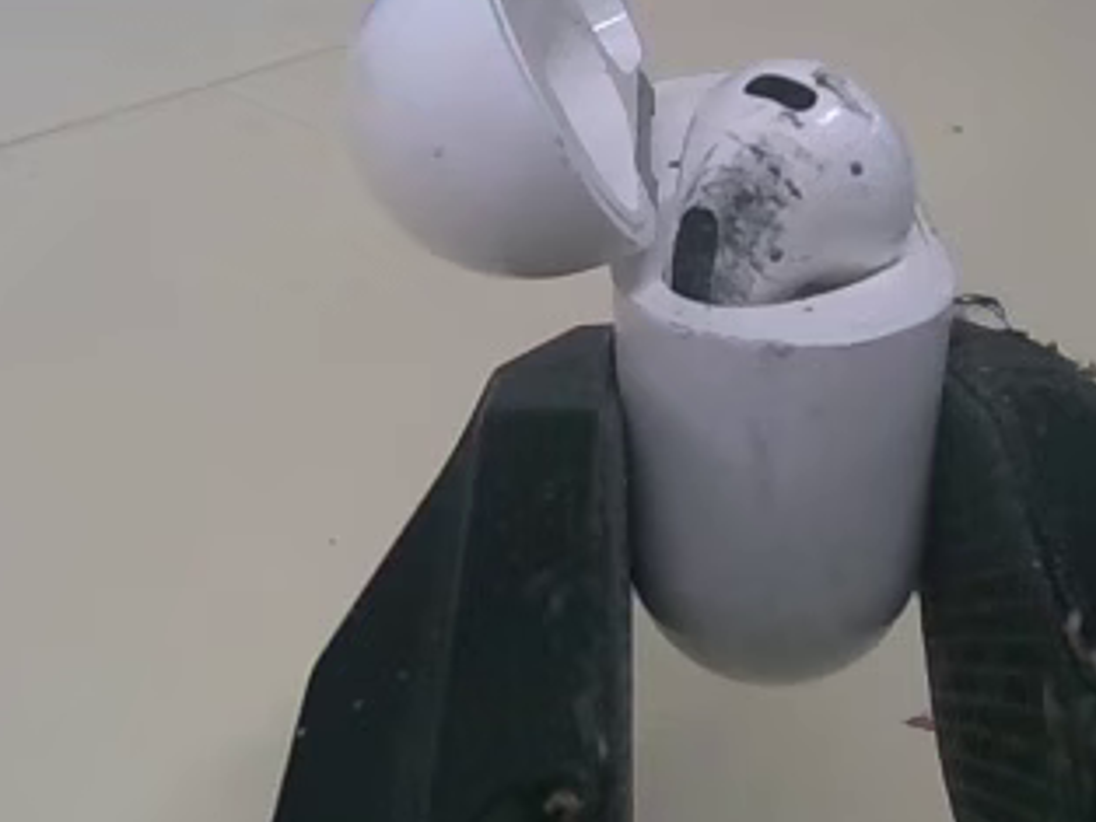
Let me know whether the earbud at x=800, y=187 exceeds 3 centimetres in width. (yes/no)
No.
